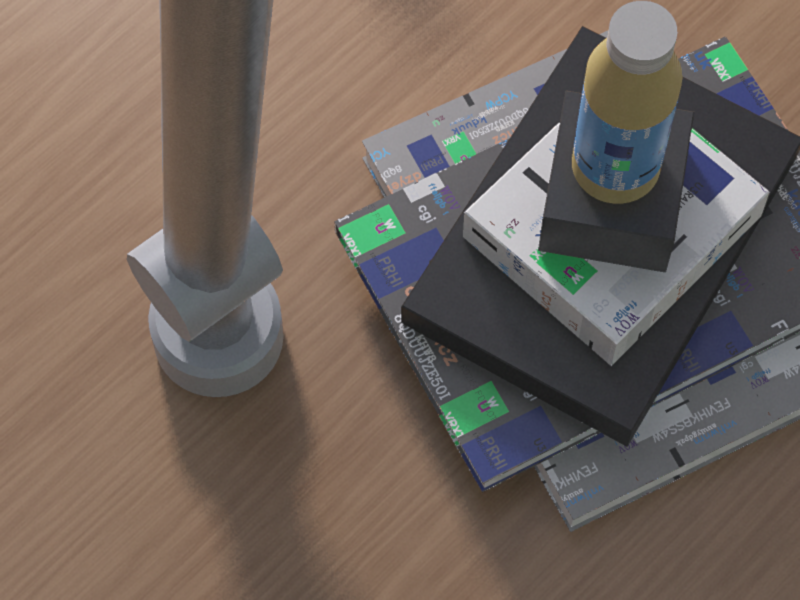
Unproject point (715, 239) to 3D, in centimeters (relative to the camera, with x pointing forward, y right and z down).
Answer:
(113.4, 16.0, -3.1)

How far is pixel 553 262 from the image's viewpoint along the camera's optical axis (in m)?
1.129

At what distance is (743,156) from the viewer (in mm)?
1187

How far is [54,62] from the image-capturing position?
1.277 meters

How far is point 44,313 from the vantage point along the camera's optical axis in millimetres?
1217

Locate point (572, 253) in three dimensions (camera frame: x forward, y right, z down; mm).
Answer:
(1125, 87, -23)

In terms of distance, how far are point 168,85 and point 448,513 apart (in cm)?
38.4

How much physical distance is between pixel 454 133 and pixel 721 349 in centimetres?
19.3

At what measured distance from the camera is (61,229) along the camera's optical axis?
123.6 cm

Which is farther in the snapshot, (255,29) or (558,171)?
(558,171)

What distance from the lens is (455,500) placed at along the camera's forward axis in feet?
3.856

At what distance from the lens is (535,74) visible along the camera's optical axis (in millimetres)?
1250

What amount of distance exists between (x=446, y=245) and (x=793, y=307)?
0.186 m

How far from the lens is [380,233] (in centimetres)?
119.5

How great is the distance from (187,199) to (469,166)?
27.6 cm

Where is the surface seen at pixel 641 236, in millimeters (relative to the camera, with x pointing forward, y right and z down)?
(1093, 118, -31)

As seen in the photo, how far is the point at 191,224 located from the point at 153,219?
0.245 m

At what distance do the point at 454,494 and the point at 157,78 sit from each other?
0.978 feet

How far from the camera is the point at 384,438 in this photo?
1189 millimetres

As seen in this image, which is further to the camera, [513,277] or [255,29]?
[513,277]
